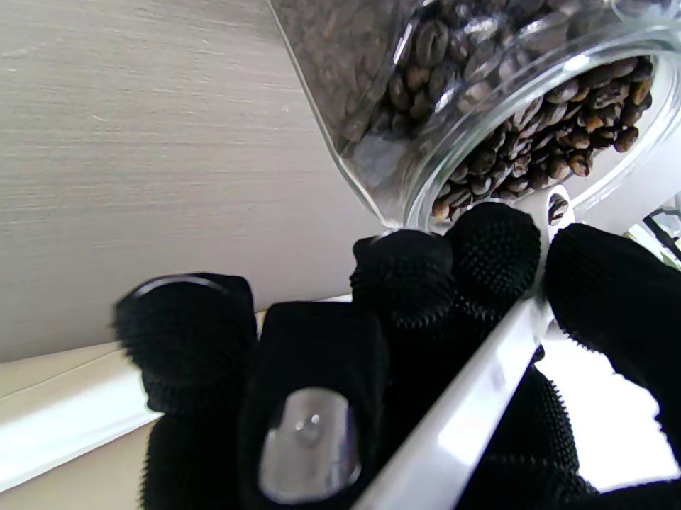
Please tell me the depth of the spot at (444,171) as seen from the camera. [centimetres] 9.5 centimetres
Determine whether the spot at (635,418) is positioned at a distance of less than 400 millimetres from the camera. no
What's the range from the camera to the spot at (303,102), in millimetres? 231 millimetres
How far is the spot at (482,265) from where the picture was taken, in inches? 2.9 inches
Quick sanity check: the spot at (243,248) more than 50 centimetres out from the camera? no
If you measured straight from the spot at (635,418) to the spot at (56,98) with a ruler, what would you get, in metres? 0.656 metres
